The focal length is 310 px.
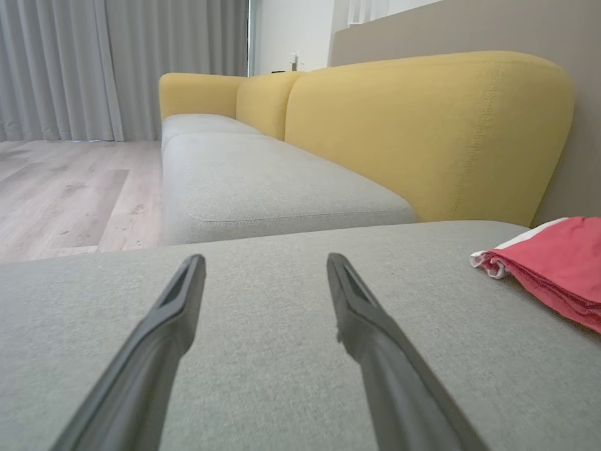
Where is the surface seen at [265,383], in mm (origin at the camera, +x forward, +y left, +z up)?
(191, 23, -102)

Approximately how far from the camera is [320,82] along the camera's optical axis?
4.300 feet

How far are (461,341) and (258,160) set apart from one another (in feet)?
2.450

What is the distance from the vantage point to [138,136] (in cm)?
314.4

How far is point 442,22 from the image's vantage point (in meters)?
1.123

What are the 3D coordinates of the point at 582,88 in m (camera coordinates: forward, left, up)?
(0.773, -0.660, 0.321)

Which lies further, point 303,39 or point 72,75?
point 72,75

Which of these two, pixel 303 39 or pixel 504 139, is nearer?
pixel 504 139

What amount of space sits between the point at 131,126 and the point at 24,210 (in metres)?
2.118

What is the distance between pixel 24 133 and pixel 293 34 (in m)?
2.750

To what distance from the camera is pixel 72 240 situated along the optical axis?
106.6 cm

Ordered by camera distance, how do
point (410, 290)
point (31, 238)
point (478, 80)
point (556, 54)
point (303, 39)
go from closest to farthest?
point (410, 290) < point (478, 80) < point (556, 54) < point (31, 238) < point (303, 39)

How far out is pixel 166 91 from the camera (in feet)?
7.986

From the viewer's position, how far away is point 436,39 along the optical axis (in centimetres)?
115.3

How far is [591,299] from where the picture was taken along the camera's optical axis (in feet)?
0.897

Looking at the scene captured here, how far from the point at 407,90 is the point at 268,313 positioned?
794 millimetres

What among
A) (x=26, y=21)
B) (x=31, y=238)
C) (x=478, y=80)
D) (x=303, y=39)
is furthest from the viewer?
(x=26, y=21)

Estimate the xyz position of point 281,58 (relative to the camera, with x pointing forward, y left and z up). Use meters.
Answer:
(2.458, 0.155, 1.320)

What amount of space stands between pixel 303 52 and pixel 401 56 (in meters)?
0.997

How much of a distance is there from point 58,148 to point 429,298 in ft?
10.650

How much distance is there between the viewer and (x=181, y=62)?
10.138 ft

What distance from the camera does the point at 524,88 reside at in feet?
2.213

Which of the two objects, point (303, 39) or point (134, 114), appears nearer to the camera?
point (303, 39)
